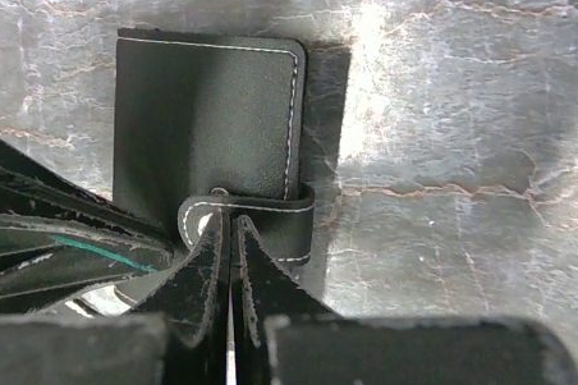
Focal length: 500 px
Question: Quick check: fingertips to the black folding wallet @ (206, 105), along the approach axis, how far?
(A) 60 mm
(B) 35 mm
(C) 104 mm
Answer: B

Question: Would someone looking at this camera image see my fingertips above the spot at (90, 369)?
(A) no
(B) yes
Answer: B

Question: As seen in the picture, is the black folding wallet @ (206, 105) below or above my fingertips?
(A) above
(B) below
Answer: A

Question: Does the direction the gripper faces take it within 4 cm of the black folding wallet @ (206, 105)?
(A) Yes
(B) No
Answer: A

